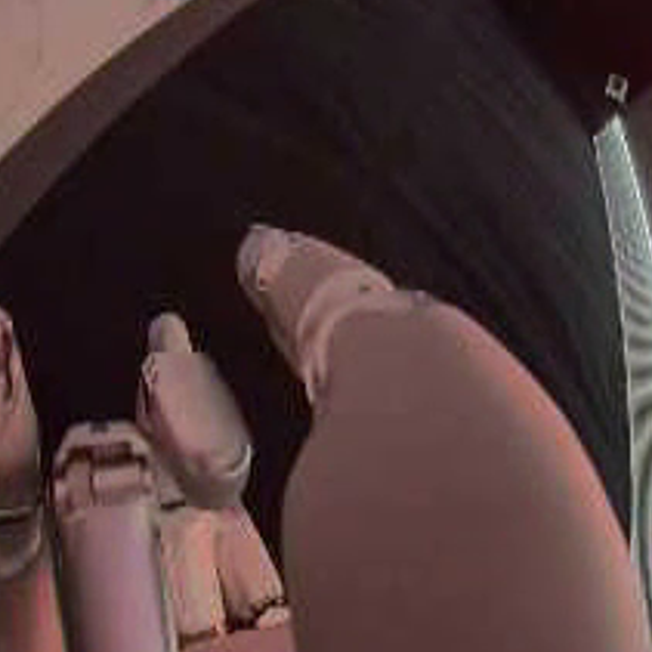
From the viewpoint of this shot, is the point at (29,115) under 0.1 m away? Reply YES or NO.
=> NO
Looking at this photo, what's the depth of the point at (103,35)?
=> around 0.220 m
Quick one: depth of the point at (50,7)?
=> around 0.161 m
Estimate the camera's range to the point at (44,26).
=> around 0.165 m
